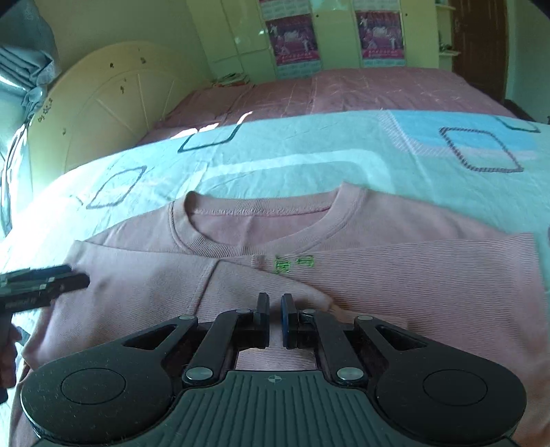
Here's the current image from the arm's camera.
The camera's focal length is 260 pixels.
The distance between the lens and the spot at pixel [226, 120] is 1206 mm.
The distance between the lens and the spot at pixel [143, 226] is 275 mm.
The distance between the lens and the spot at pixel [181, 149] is 403 mm.
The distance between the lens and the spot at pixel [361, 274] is 176 mm.
